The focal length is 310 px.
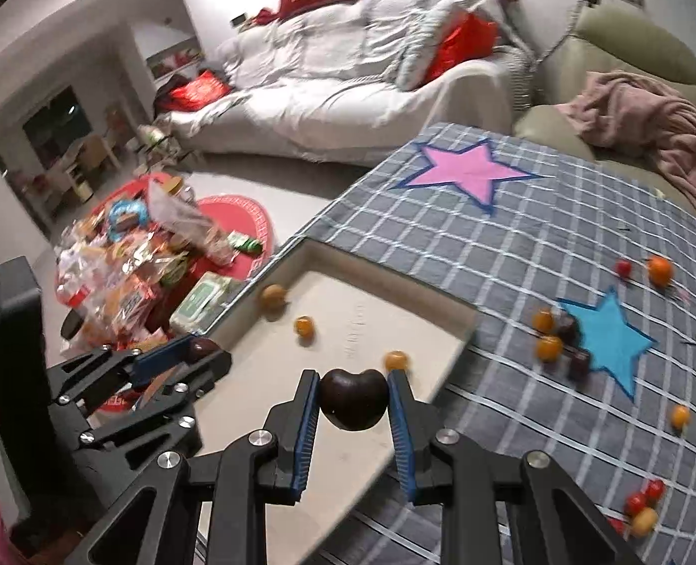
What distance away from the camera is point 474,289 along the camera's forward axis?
29.2cm

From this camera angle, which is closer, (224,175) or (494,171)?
(494,171)

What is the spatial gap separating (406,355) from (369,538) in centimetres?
15.0

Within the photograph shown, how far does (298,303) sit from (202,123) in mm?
2103

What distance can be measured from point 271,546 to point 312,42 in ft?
7.165

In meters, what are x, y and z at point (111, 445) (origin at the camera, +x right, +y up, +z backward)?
(-0.110, -0.072, -0.095)

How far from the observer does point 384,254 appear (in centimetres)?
34.8

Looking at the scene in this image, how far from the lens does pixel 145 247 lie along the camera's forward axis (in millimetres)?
612

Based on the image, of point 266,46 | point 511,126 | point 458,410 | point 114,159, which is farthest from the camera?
point 114,159

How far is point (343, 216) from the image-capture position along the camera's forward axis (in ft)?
1.343

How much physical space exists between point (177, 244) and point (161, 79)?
4.142 m

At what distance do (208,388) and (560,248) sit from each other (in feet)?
1.236

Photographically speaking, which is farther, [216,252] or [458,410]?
[216,252]

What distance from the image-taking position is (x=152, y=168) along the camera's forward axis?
200.6cm

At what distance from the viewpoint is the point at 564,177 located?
1.273ft

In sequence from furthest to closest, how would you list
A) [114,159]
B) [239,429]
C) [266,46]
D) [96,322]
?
[114,159]
[266,46]
[96,322]
[239,429]

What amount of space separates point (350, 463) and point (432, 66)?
1.201 meters

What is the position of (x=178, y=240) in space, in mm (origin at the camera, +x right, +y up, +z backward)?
(-442, 115, -714)

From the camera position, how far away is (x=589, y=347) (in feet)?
0.717

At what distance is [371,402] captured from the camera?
105 millimetres

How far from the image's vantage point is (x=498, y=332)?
0.837 feet

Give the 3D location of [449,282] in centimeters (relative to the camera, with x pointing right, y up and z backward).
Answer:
(10.4, 0.1, -30.3)

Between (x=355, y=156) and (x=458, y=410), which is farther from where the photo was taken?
(x=355, y=156)
